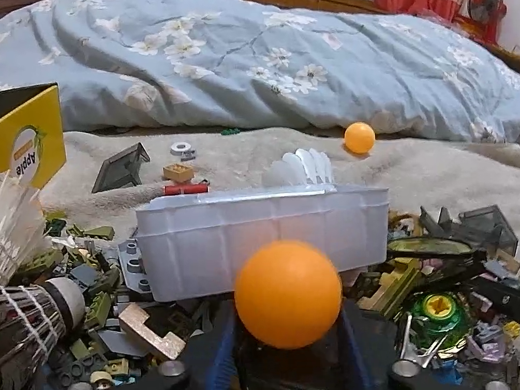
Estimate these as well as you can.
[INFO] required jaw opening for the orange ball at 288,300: 3.5cm
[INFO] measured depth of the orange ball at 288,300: 9.4cm
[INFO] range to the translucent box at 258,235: 12.3cm
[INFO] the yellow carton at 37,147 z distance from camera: 23.2cm
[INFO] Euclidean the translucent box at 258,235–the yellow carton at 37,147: 26.8cm
